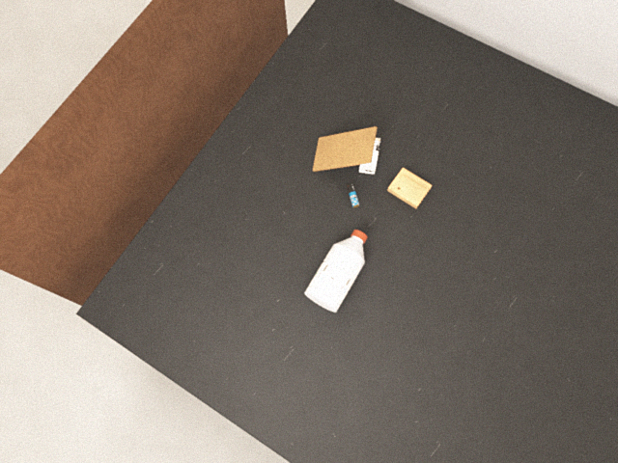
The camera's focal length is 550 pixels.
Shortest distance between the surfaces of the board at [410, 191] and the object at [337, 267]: 12 cm
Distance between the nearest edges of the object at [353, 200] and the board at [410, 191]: 7 cm
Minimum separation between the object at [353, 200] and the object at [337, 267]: 6 cm
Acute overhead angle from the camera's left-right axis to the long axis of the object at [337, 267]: 59 deg
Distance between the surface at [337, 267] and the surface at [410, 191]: 24 cm
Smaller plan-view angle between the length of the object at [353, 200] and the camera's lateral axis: 76 deg
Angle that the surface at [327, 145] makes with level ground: 35 deg
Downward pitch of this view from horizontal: 71 deg
